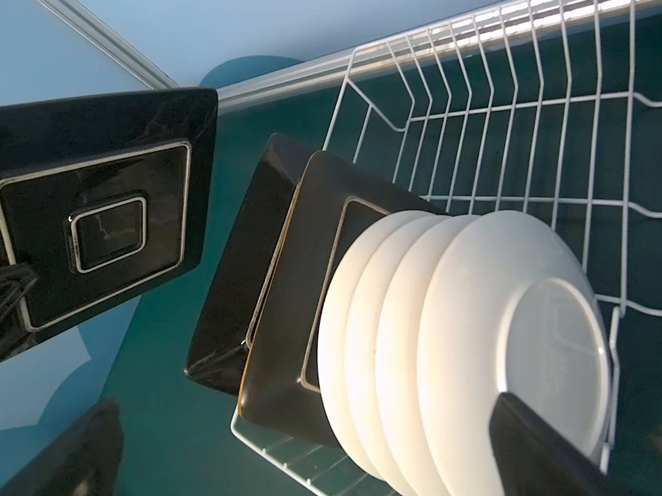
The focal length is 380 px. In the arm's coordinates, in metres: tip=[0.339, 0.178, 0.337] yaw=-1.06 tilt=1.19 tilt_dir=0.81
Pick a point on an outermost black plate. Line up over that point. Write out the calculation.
Outermost black plate: at (221, 343)
Where the gripper would land: (484, 450)
Offset right in the image: about -0.165 m
Offset up in the image: about 0.073 m
Image right, in the arm's axes = (cos(yaw), sin(yaw)) = (cos(-1.06), sin(-1.06)) = (0.489, -0.872)
Image up, in the arm's axes = (-sin(yaw), cos(yaw)) = (0.872, 0.489)
Move = offset right * image right + offset up * image up = -0.165 * (0.489, -0.872) + 0.073 * (0.872, 0.489) = (-0.017, 0.180) m
Target = tip + move = (0.339, 0.178) + (-0.017, 0.180) = (0.322, 0.358) m
Distance to move = sqrt((-0.017)^2 + 0.180^2) = 0.181 m
Lined up before moving (within 0.02 m)? 0.181 >= 0.02, so no
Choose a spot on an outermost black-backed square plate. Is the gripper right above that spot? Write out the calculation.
Outermost black-backed square plate: at (68, 187)
Where the gripper would land: (484, 450)
Offset right in the image: about -0.190 m
Offset up in the image: about 0.148 m
Image right, in the arm's axes = (cos(yaw), sin(yaw)) = (cos(-1.06), sin(-1.06)) = (0.489, -0.872)
Image up, in the arm's axes = (-sin(yaw), cos(yaw)) = (0.872, 0.489)
Move = offset right * image right + offset up * image up = -0.190 * (0.489, -0.872) + 0.148 * (0.872, 0.489) = (0.036, 0.238) m
Target = tip + move = (0.339, 0.178) + (0.036, 0.238) = (0.375, 0.416) m
Distance to move = sqrt(0.036^2 + 0.238^2) = 0.241 m
Lined up (within 0.02 m)? 0.241 >= 0.02, so no
